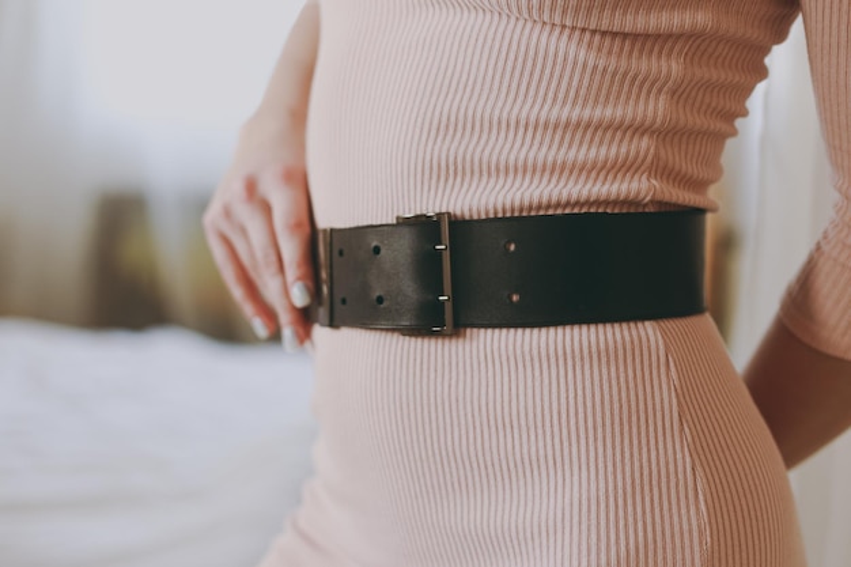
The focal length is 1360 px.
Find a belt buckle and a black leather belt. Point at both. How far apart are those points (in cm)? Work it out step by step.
Belt buckle: at (445, 272), depth ≈ 79.7 cm
Black leather belt: at (510, 271), depth ≈ 78.5 cm
Gap in the image plane ≈ 3.8 cm
Depth gap = 79.7 - 78.5 = 1.2 cm
Distance = sqrt(gap in the image plane^2 + depth gap^2) = sqrt(3.8^2 + 1.2^2) = 4.0 cm
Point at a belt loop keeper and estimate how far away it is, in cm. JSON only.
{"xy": [324, 278], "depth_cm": 89.0}
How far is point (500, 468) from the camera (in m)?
0.789
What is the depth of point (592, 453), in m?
0.770
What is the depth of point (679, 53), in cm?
79.5
